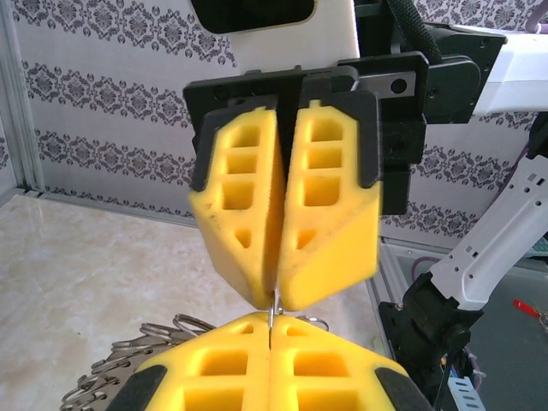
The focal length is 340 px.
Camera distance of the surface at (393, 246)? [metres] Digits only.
0.770

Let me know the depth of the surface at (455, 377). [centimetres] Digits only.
51.2

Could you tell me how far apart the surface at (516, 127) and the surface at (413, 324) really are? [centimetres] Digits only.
45.1

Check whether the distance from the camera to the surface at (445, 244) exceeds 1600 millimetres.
No.

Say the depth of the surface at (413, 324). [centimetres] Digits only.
48.7

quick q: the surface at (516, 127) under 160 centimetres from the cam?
Yes.

